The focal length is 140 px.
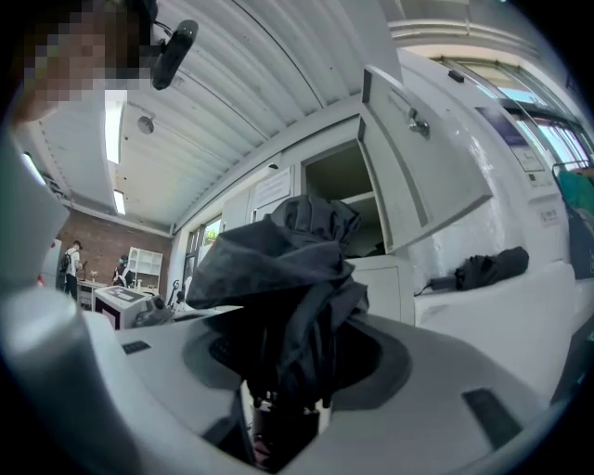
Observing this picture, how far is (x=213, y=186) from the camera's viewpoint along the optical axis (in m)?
2.100

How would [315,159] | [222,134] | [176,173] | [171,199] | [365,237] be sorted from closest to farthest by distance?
[315,159]
[365,237]
[222,134]
[176,173]
[171,199]

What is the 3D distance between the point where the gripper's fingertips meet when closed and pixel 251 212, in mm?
601

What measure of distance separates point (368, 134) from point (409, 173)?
24.7 cm

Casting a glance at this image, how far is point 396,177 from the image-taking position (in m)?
0.234

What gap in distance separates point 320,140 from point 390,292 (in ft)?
4.472

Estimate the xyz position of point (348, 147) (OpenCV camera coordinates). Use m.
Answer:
(0.191, -0.343, 0.458)

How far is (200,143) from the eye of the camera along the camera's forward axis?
1.364 metres

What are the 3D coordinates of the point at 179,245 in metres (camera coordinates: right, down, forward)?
(-3.304, 0.210, 3.236)

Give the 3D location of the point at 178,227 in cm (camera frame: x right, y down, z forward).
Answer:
(-354.0, -30.2, 342.5)

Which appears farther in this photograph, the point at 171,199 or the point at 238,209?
the point at 171,199

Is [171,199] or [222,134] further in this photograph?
[171,199]

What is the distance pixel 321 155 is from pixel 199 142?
5.919 ft

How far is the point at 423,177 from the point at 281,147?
1558mm

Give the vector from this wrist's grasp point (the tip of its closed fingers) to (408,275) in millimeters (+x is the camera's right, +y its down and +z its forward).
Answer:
(258, 31, 157)

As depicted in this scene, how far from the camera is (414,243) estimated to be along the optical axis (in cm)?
20.7

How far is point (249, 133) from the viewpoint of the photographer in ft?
4.436

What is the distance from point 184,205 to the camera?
273.4 cm

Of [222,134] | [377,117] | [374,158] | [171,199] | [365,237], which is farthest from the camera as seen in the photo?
[171,199]

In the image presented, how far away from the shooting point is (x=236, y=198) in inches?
30.58

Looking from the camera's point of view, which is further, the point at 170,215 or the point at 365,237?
the point at 170,215

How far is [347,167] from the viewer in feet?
1.824

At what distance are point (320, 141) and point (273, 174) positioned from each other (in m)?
0.865

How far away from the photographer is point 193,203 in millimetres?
2688

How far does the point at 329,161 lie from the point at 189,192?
2939 mm

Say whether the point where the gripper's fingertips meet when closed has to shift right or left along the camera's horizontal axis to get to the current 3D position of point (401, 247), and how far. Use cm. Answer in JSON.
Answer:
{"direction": "right", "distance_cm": 21.2}

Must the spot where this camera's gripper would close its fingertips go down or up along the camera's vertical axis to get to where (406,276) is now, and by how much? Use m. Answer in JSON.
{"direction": "down", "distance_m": 0.033}
